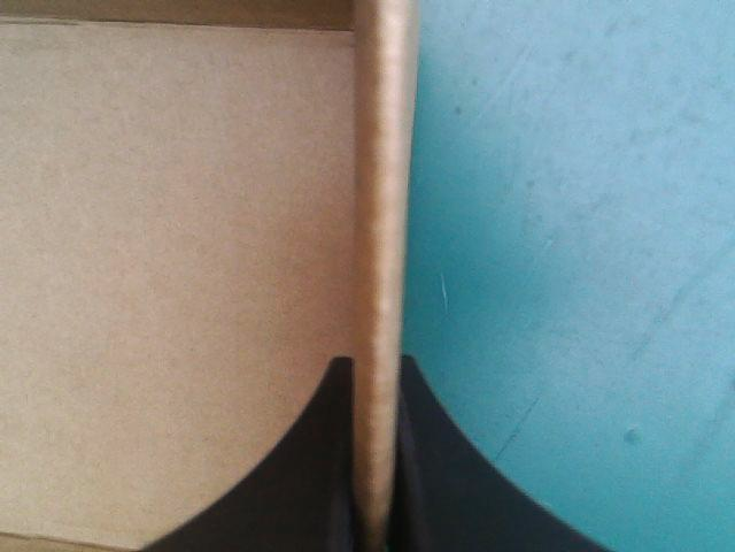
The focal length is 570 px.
Operator: camera to the surface at (709, 376) distance pls
Report lengths in cm. Roughly is fine.
Robot: 18
Operator: If you stretched a string from the surface at (466, 253) straight to the surface at (425, 25), how long would it be? Report lengths in cm. Roughly is fine.
Robot: 7
Operator: What depth does the camera see the surface at (237, 211) at? Report lengths in cm. Roughly is fine.
Robot: 18
Operator: Checking: how far is the surface at (43, 204) from my camera right now? Report lengths in cm. Roughly is fine.
Robot: 19
Operator: Could you tell me how far apart the surface at (709, 376) and the surface at (43, 204) really are? Report lengths in cm. Roughly is fine.
Robot: 22
Operator: Give me the depth of the surface at (289, 196). Report lengths in cm. Roughly is fine.
Robot: 18
Operator: what depth is the surface at (466, 253) at
Report lengths in cm. Roughly is fine.
Robot: 18
Operator: Could you work out the distance between the surface at (289, 196) and the surface at (509, 81)? Report lengths in cm. Roughly is fine.
Robot: 7
